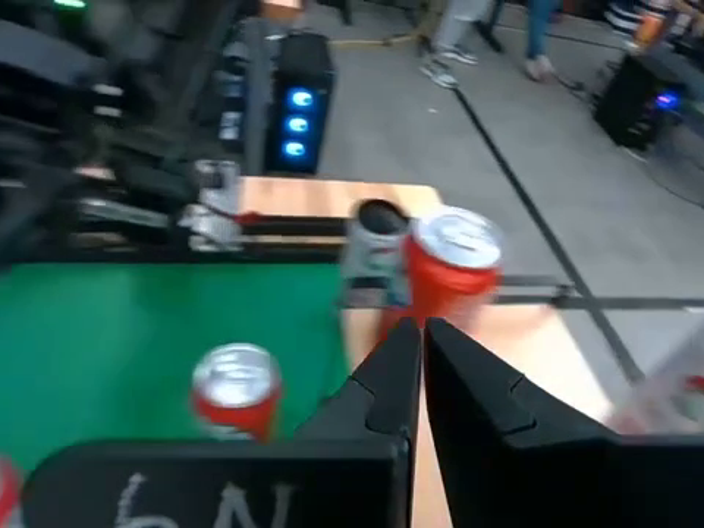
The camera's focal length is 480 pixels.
(1) So how far away from us is the red can @ (453, 264) in this picture?
1. 0.48 m
2. 0.26 m
Solution: 2.
(2) Measure how far the red can @ (453, 264) and the surface at (574, 43) are from each other.
1. 5.09 m
2. 10.63 m
Solution: 1.
(3) How far into the scene is the surface at (176, 277), counting from the camera?
1. 0.57 m
2. 0.30 m
3. 1.10 m
Solution: 1.
(4) Work out how far the surface at (427, 41) is from the camera's viewpoint.
1. 3.53 m
2. 5.69 m
Solution: 1.
